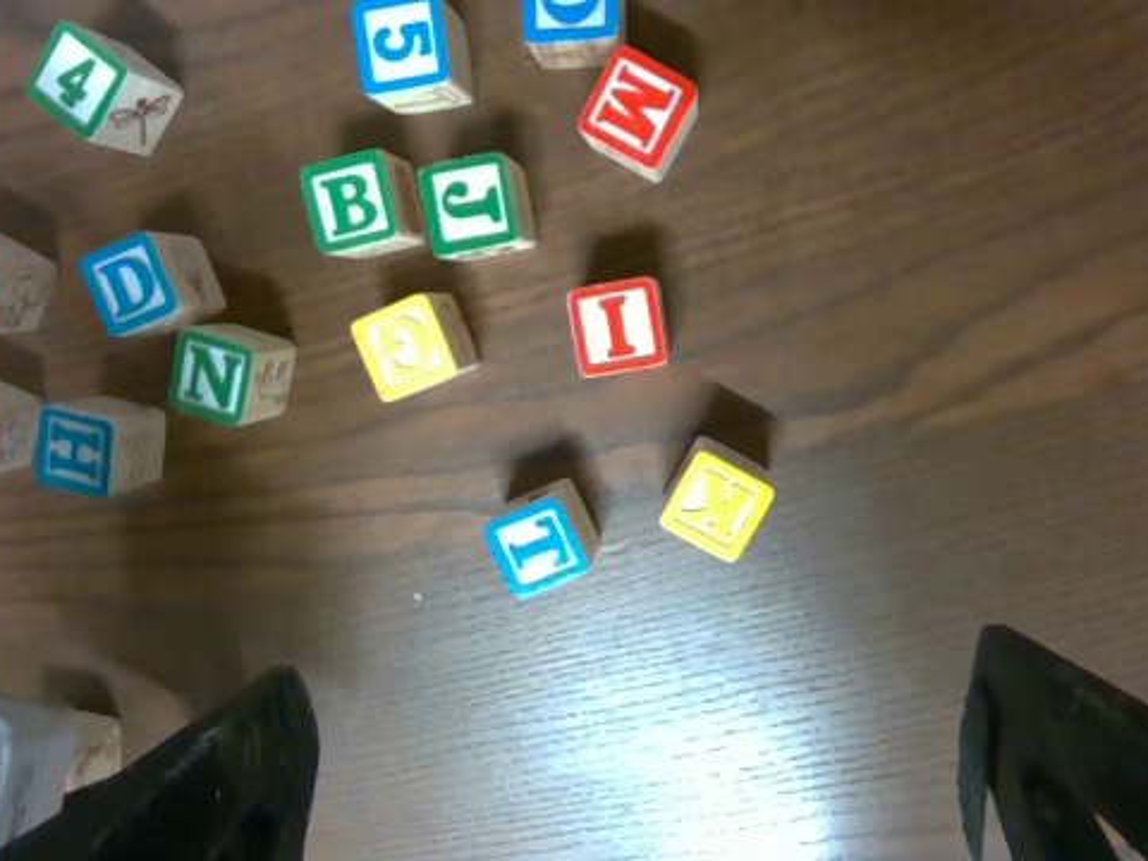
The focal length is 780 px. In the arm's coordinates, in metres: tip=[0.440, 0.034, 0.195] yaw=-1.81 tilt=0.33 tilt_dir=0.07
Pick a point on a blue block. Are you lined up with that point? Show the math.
Blue block: pixel (532, 536)
Where the gripper would land: (675, 465)
Error right in the picture: about -0.050 m
Error up in the picture: about -0.024 m
Picture right, in the arm's axes = (cos(yaw), sin(yaw)) = (cos(-1.81), sin(-1.81)) = (-0.237, -0.972)
Picture up, in the arm's axes = (-sin(yaw), cos(yaw)) = (0.972, -0.237)
Move = error right * picture right + error up * picture up = -0.050 * (-0.237, -0.972) + (-0.024) * (0.972, -0.237) = (-0.011, 0.054) m
Target = tip + move = (0.440, 0.034) + (-0.011, 0.054) = (0.429, 0.088) m
Length of the move = sqrt((-0.011)^2 + 0.054^2) = 0.055 m
Lined up (within 0.02 m)? 0.055 >= 0.02, so no
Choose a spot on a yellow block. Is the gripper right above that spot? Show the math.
Yellow block: pixel (723, 498)
Where the gripper would land: (675, 465)
Error right in the picture: about 0.017 m
Error up in the picture: about -0.008 m
Picture right, in the arm's axes = (cos(yaw), sin(yaw)) = (cos(-1.81), sin(-1.81)) = (-0.237, -0.972)
Picture up, in the arm's axes = (-sin(yaw), cos(yaw)) = (0.972, -0.237)
Move = error right * picture right + error up * picture up = 0.017 * (-0.237, -0.972) + (-0.008) * (0.972, -0.237) = (-0.012, -0.015) m
Target = tip + move = (0.440, 0.034) + (-0.012, -0.015) = (0.428, 0.019) m
Length of the move = sqrt((-0.012)^2 + (-0.015)^2) = 0.019 m
Lined up (within 0.02 m)? 0.019 < 0.02, so yes
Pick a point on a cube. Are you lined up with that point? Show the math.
Cube: pixel (111, 96)
Where the gripper would land: (675, 465)
Error right in the picture: about -0.196 m
Error up in the picture: about 0.128 m
Picture right, in the arm's axes = (cos(yaw), sin(yaw)) = (cos(-1.81), sin(-1.81)) = (-0.237, -0.972)
Picture up, in the arm's axes = (-sin(yaw), cos(yaw)) = (0.972, -0.237)
Move = error right * picture right + error up * picture up = -0.196 * (-0.237, -0.972) + 0.128 * (0.972, -0.237) = (0.171, 0.160) m
Target = tip + move = (0.440, 0.034) + (0.171, 0.160) = (0.611, 0.194) m
Length of the move = sqrt(0.171^2 + 0.160^2) = 0.234 m
Lined up (within 0.02 m)? 0.234 >= 0.02, so no
